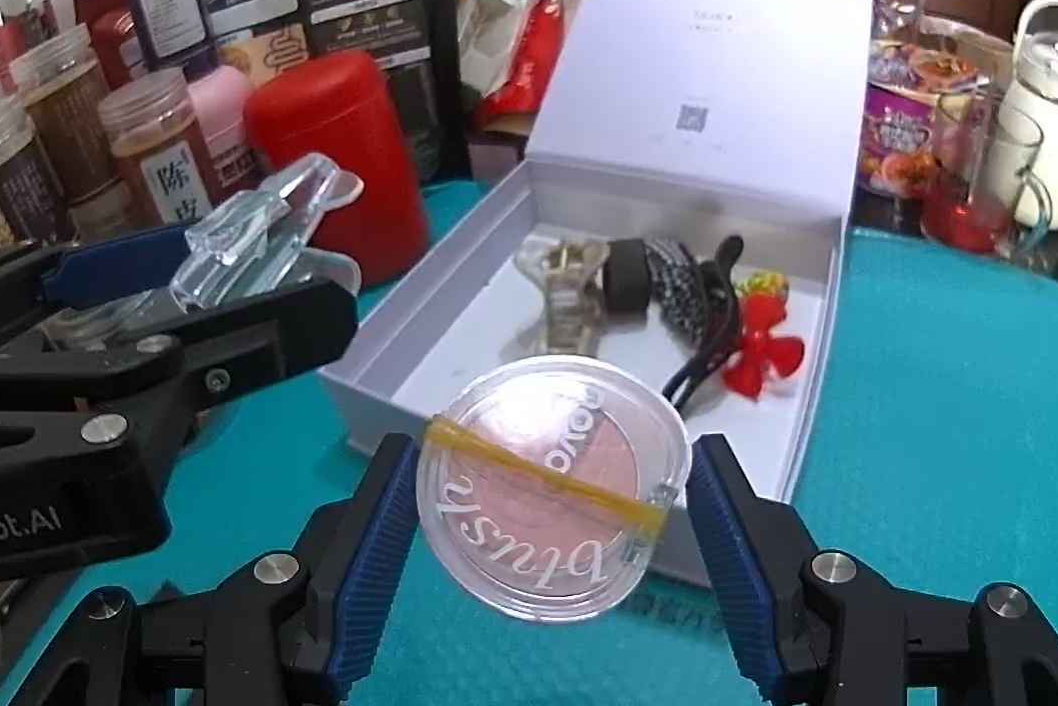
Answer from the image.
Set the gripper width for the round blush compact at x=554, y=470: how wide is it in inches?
1.8
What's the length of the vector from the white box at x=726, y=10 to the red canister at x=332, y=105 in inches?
11.1
